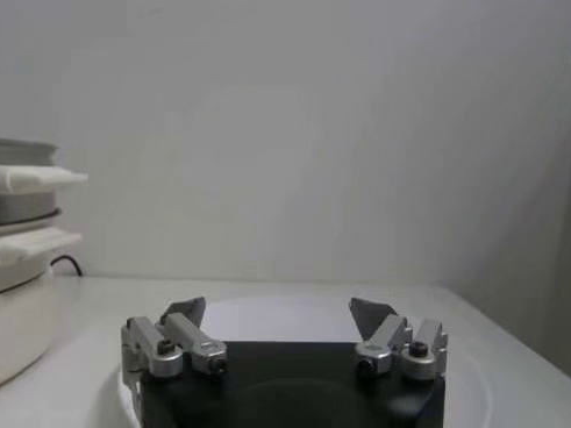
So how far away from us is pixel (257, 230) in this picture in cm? approximately 67.6 cm
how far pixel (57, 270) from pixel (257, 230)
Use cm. approximately 37.6 cm
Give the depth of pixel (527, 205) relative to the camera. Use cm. approximately 69.6 cm
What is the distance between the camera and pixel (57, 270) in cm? approximately 67.0 cm
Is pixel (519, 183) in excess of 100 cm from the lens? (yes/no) no
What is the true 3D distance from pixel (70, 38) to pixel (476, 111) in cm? approximately 70.7 cm
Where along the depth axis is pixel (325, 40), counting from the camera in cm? approximately 64.0 cm
